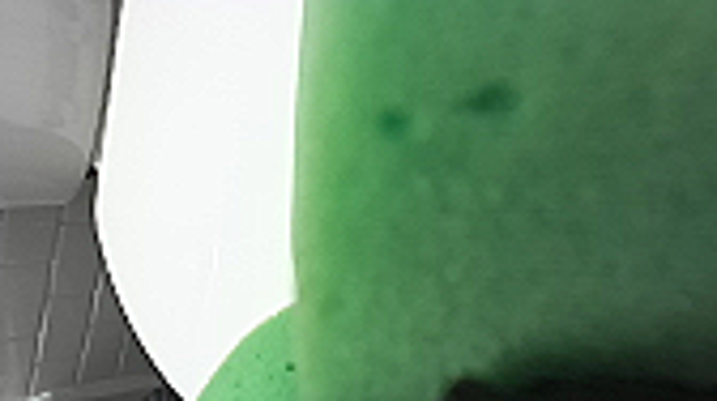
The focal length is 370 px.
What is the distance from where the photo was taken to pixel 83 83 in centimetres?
42.5

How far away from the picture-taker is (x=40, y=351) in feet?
2.385

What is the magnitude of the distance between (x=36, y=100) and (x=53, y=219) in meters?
0.333

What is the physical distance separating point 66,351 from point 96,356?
6.4 cm

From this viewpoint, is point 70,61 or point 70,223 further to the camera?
point 70,223

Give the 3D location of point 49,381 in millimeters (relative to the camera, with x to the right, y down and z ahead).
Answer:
(-618, 368, 764)

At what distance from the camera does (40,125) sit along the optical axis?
41.6cm

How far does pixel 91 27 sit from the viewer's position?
1.369 ft

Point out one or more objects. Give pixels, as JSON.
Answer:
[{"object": "sponge", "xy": [514, 215]}, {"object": "glossy white lid", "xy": [202, 194]}]

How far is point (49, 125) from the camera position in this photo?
42.0cm

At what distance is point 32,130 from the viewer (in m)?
0.412

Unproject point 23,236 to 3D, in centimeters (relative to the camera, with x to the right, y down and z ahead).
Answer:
(-55.2, 5.6, 62.8)

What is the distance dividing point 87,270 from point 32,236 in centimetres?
12.0

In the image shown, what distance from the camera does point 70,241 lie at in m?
0.681

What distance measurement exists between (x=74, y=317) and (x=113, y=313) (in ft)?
0.231

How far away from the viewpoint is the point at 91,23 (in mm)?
417
